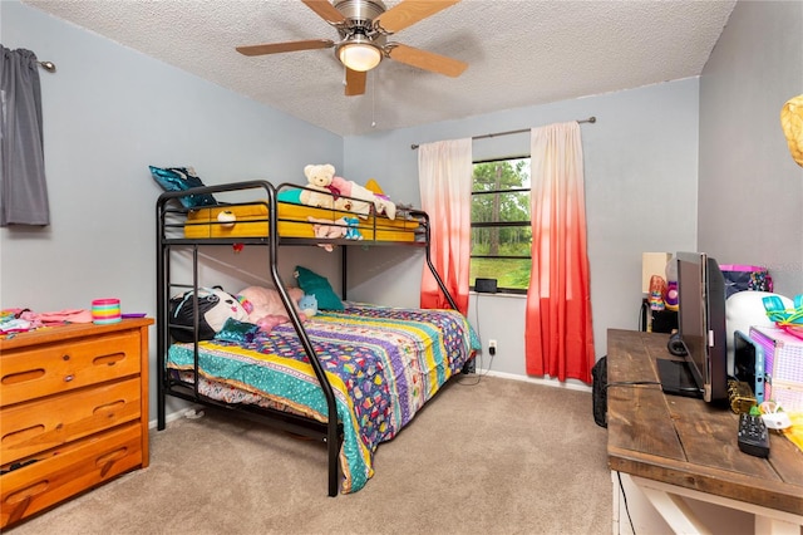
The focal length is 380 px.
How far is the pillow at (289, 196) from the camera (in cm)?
229.3
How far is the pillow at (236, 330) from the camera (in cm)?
235.5
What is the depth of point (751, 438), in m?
0.78
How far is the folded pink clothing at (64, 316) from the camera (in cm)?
182.1
